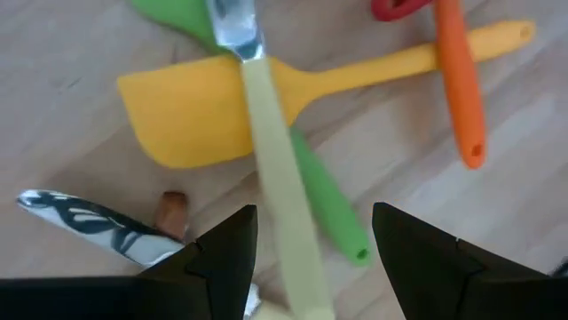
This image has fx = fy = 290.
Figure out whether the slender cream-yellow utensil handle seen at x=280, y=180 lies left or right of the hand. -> left
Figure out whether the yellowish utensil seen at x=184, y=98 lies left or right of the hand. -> left
